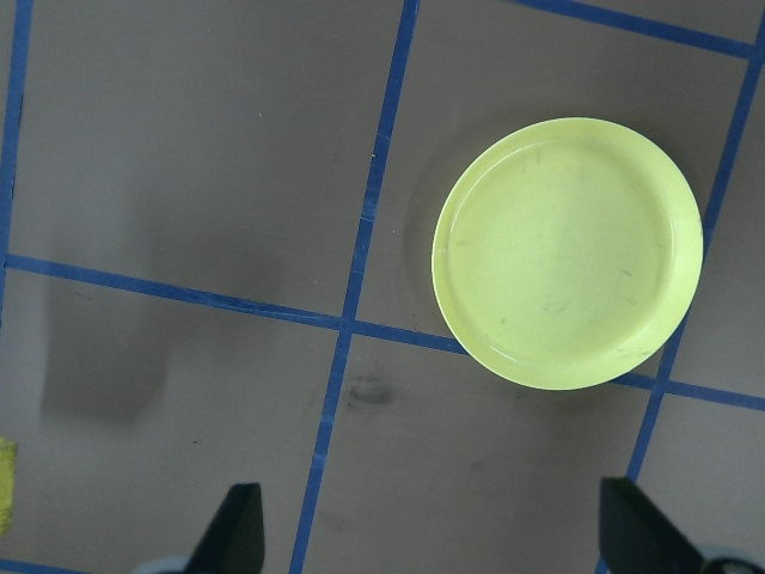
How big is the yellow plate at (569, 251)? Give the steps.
Actual size ≈ 18.7 cm
Edges: (456, 340), (678, 167)
Size in the image = sqrt((678 - 456)^2 + (340 - 167)^2) = 281 px
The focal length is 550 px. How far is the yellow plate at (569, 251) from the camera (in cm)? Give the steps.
Depth = focal length * actual size / size in the image = 550 * 18.7 / 281 = 36.6 cm
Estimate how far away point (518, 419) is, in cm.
41.4
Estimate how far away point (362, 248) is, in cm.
38.6
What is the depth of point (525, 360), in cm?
39.8
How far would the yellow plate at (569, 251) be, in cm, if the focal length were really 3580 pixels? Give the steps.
Depth = focal length * actual size / size in the image = 3580 * 18.7 / 281 = 238.2 cm
